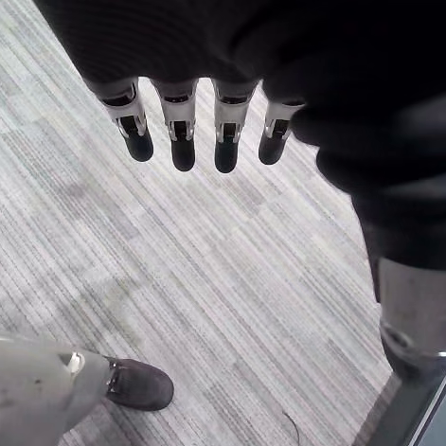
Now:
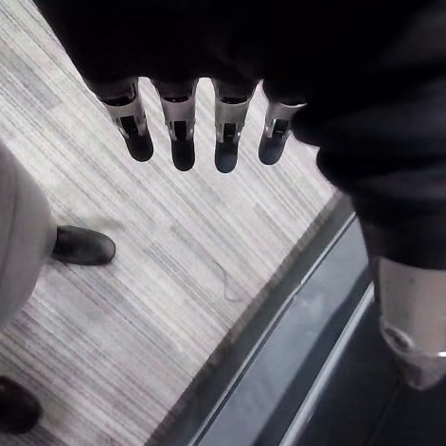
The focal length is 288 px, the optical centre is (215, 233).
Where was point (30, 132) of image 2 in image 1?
[110, 261]
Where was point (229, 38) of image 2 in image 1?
on the gripper
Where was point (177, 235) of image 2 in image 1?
[241, 374]
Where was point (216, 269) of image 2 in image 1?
[286, 423]
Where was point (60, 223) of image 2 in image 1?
[120, 356]
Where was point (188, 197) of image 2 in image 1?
[254, 329]
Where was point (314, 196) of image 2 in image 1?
hidden
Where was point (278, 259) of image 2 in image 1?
[362, 414]
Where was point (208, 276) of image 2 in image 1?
[277, 433]
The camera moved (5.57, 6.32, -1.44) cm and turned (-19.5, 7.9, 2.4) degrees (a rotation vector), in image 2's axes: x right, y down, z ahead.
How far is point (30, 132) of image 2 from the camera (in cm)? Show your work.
Match in image 1: (110, 261)
Lens distortion: small
With the camera's turn undone = (110, 261) rotated by (19.5, -7.9, -2.4) degrees = (58, 166)
Shift in y = 166 - 132 = 34 px
Pixels from centre = 166 - 233 = -67 px
Depth = (focal length × move down - pixels from centre × move ahead) / shift = (288 × 6.32 - (-67) × (-1.44)) / 34 = (1820.16 - 96.48) / 34 = 1723.68 / 34 = 50.7 cm
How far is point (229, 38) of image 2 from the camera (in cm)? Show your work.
Match in image 1: it moves with the camera, so can't triangulate
Depth by eye ≈ 6.3 cm
